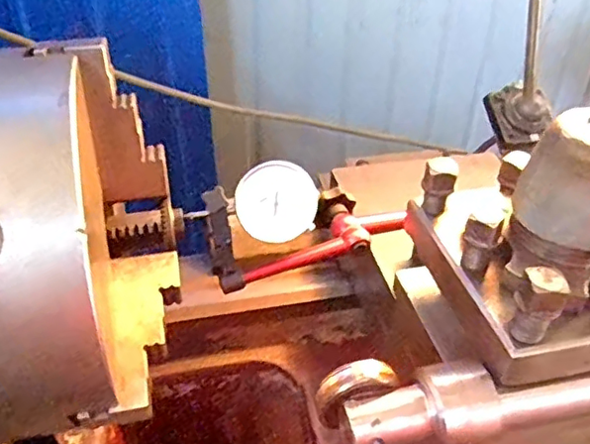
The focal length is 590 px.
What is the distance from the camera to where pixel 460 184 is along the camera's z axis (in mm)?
648

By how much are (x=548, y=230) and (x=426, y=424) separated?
4.61 inches

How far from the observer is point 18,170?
0.314m

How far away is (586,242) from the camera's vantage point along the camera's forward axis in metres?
0.297

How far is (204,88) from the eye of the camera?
102.4 centimetres

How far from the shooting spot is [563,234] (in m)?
0.300

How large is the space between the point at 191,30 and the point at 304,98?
38.0 cm

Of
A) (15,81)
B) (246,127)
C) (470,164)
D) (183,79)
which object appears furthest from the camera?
(183,79)

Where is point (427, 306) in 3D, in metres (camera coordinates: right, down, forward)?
(0.087, 0.056, 0.388)

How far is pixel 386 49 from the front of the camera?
119.3cm

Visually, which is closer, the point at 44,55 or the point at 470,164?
the point at 44,55

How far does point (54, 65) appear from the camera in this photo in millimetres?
319

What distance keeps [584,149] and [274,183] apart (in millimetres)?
194

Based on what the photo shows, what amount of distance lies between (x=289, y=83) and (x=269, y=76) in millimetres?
45

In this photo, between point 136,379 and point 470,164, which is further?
point 470,164

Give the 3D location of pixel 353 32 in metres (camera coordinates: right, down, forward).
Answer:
(0.118, -0.381, 1.183)

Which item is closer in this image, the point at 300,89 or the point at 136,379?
the point at 136,379

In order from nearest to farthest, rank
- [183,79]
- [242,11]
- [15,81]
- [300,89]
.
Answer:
[15,81], [183,79], [242,11], [300,89]

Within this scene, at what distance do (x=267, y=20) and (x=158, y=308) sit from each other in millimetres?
931

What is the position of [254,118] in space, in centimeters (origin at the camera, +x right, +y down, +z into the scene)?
(-5.4, -14.0, 79.9)

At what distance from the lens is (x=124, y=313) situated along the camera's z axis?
35.2 cm

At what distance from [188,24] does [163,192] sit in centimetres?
66.8

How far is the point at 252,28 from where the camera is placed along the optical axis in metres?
1.174
